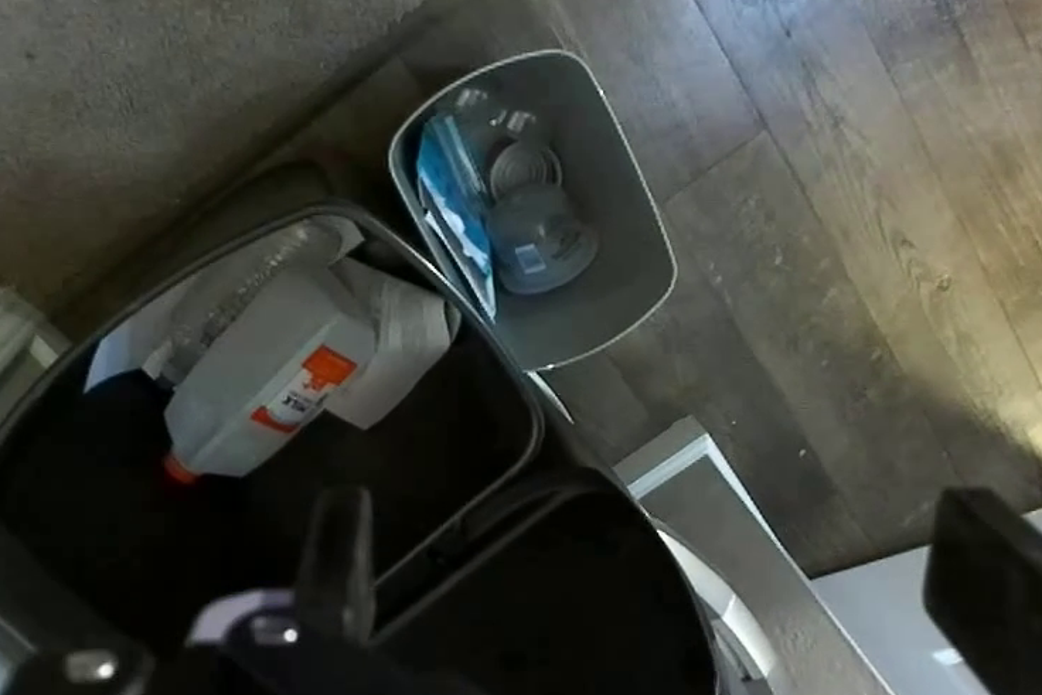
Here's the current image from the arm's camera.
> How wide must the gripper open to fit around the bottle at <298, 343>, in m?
0.12 metres.
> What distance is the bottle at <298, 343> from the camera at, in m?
0.98 metres.
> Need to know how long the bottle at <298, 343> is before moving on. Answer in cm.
26 centimetres.
